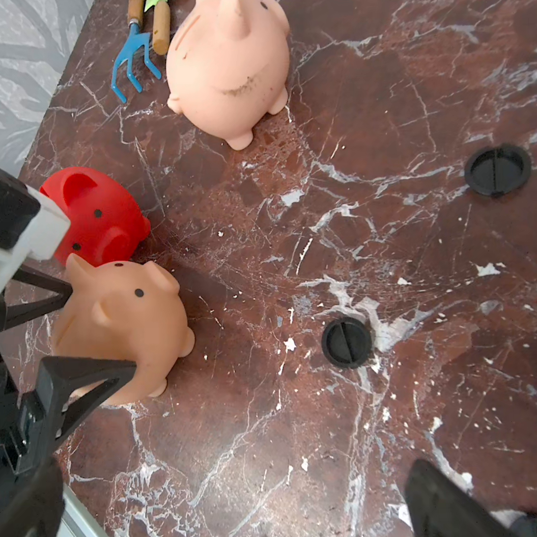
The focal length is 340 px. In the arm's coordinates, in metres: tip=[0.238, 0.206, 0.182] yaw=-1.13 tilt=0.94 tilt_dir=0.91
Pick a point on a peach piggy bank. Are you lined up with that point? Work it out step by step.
Peach piggy bank: pixel (134, 319)
Where the gripper would land, going straight down: (365, 435)
Gap right in the picture ~ -0.144 m
Gap up in the picture ~ 0.075 m
Picture right, in the arm's axes = (cos(yaw), sin(yaw)) = (cos(-1.13), sin(-1.13)) = (0.427, -0.904)
Picture up, in the arm's axes = (-sin(yaw), cos(yaw)) = (0.904, 0.427)
Move = gap right * picture right + gap up * picture up = -0.144 * (0.427, -0.904) + 0.075 * (0.904, 0.427) = (0.006, 0.162) m
New position = tip + move = (0.238, 0.206) + (0.006, 0.162) = (0.244, 0.368) m
Distance to move = sqrt(0.006**2 + 0.162**2) = 0.162 m
Lined up (within 0.02 m)? 0.162 >= 0.02, so no
